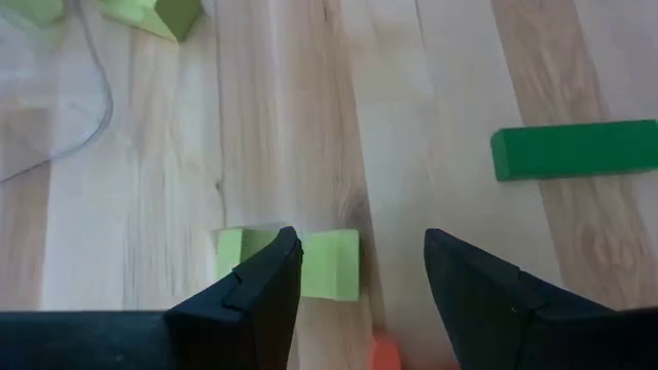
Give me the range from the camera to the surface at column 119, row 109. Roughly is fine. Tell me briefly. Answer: Approximately 8 inches.
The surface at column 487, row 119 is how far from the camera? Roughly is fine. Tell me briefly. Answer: Depth: 7 inches.
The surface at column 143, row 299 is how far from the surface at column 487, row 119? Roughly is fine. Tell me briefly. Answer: Close to 8 inches.
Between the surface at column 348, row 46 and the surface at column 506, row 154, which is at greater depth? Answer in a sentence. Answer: My answer is the surface at column 348, row 46.
